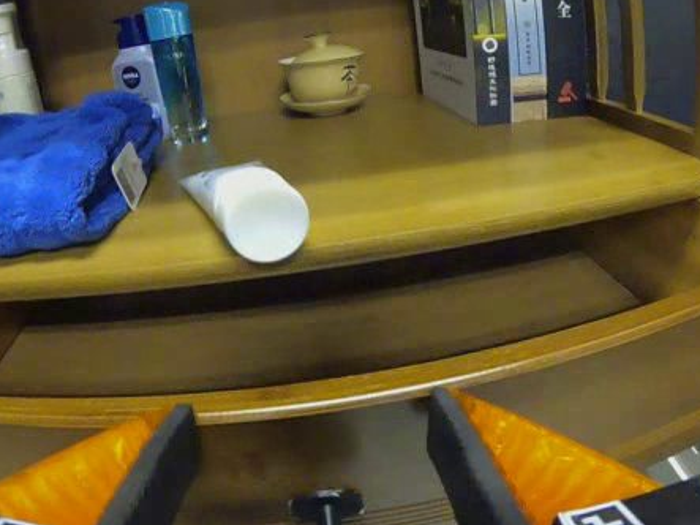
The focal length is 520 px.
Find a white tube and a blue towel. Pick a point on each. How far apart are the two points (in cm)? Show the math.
White tube: at (245, 196), depth: about 22.3 cm
Blue towel: at (13, 193), depth: about 23.8 cm
Offset across the image: about 12.5 cm
Depth offset = 23.8 - 22.3 = 1.5 cm
Distance = sqrt(offset across the image^2 + depth offset^2) = sqrt(12.5^2 + 1.5^2) = 12.6 cm
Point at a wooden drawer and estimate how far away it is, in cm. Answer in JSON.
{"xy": [617, 288], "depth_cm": 33.3}
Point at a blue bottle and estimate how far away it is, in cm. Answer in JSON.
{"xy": [168, 19], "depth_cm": 41.0}
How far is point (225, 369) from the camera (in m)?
0.32
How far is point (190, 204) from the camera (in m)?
0.31
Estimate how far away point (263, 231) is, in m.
0.23
